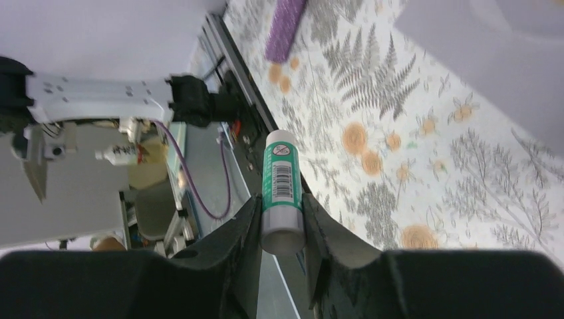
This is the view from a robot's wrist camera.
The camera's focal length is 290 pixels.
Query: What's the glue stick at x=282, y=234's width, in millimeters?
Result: 18 mm
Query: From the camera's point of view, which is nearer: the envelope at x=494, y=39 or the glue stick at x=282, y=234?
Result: the glue stick
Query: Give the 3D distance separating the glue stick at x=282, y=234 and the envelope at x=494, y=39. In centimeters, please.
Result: 26.5 cm
